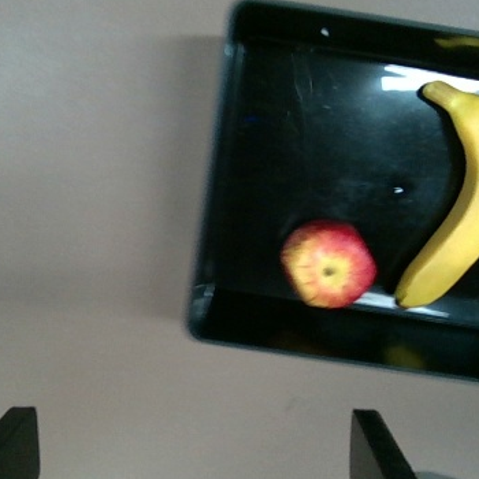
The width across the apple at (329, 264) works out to 0.064 meters.
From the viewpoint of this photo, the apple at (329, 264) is 0.405 meters away.
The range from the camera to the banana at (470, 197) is 0.423 meters.
